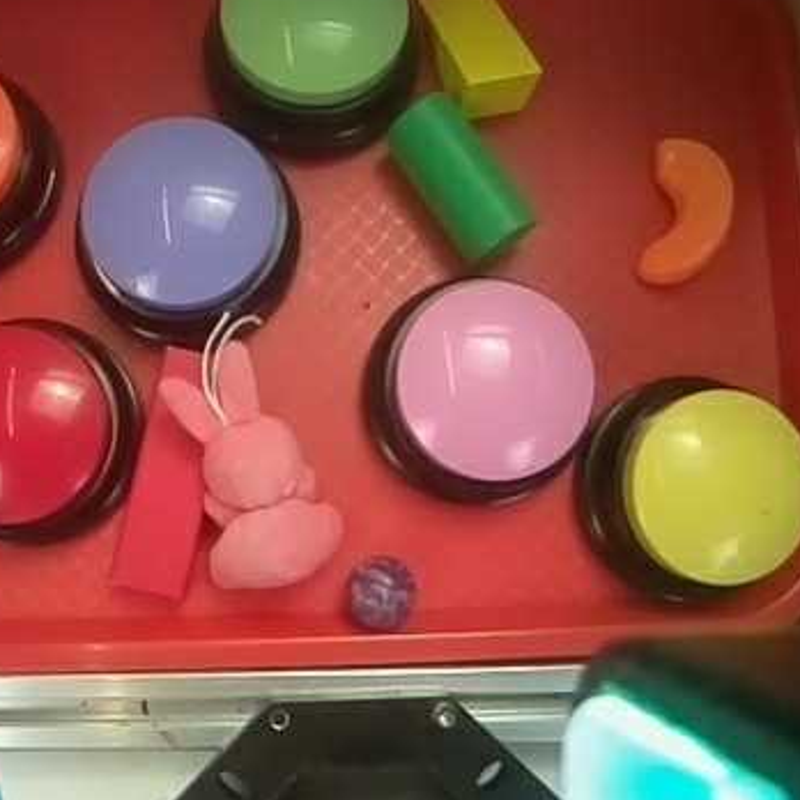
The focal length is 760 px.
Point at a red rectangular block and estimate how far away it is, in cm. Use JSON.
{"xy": [159, 504], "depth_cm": 28.7}
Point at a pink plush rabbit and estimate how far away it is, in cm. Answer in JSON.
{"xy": [251, 481], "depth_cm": 27.0}
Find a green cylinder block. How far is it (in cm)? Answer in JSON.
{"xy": [463, 173], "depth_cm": 28.0}
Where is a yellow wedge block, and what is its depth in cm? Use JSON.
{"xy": [477, 49], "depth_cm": 29.5}
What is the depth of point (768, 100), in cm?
30.7
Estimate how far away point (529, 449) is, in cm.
27.2
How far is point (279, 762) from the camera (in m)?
0.278
